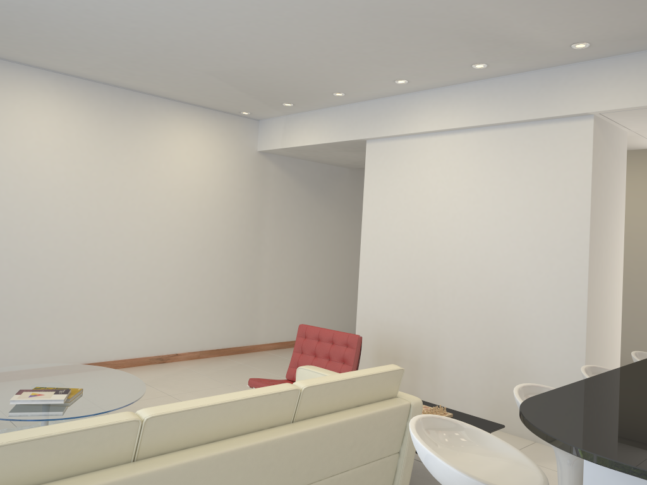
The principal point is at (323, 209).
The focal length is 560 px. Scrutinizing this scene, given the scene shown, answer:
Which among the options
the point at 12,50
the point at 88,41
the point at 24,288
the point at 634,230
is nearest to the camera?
the point at 88,41

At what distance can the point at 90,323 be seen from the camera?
6.13m

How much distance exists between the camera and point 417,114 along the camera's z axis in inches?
228

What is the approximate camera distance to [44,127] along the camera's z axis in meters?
5.80

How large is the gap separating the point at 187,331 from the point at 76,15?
405cm

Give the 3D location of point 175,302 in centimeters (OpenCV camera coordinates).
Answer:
(-182, 114, 685)

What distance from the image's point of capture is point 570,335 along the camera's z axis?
459 cm

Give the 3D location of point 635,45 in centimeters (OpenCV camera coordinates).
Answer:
(235, -123, 420)

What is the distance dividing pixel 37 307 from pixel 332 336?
10.3ft

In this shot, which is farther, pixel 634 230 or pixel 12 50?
pixel 634 230

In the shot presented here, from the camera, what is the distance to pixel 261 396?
2.43 metres

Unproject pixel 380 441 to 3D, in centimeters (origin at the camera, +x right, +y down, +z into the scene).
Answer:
(30, 123, 297)

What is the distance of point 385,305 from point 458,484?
438 centimetres

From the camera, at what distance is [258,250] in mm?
7737

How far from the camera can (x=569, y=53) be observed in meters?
4.44

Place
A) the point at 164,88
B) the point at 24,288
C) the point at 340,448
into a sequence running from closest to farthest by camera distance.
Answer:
the point at 340,448, the point at 24,288, the point at 164,88

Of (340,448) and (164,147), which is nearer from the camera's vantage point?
(340,448)

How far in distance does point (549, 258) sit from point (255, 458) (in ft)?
10.9

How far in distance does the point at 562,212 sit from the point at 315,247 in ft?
14.3

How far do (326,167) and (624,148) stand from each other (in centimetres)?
445

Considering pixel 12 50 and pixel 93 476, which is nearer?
pixel 93 476

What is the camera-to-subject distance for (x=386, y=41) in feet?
14.5

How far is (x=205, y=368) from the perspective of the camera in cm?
660
